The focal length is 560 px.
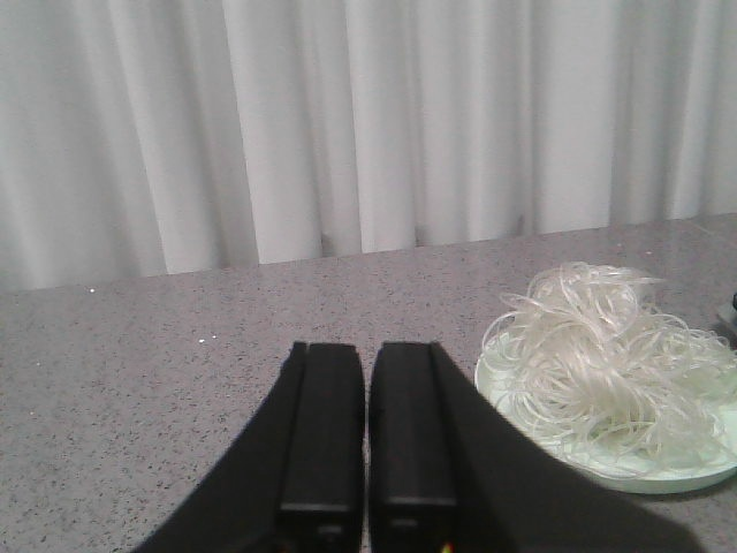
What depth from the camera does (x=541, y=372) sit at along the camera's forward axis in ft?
1.20

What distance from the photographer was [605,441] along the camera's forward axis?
0.34 metres

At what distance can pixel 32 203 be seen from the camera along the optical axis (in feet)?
2.22

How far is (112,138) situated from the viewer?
67.4 centimetres

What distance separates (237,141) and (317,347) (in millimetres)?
610

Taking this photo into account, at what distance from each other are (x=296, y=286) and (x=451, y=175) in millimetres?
242

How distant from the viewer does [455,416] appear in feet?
0.28

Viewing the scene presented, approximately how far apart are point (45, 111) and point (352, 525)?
0.71 meters

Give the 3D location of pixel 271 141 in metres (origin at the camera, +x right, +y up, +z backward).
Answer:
(-0.116, 0.129, -0.665)

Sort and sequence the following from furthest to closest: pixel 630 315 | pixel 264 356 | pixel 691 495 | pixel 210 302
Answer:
pixel 210 302 > pixel 264 356 > pixel 630 315 > pixel 691 495

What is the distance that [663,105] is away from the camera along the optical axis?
700mm

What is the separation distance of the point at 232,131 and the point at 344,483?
650 mm

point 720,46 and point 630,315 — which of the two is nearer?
point 630,315

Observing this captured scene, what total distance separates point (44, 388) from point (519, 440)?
1.684ft

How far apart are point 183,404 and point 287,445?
0.40 m

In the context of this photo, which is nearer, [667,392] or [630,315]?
[667,392]

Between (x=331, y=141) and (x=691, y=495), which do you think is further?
(x=331, y=141)

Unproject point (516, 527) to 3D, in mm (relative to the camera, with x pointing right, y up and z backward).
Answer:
(16, -29, -60)

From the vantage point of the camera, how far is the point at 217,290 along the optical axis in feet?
2.12

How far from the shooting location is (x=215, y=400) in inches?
17.57

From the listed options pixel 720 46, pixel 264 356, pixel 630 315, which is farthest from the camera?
pixel 720 46

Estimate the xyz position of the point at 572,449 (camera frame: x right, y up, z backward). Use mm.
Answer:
(124, -121, -346)

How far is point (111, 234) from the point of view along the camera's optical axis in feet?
2.36
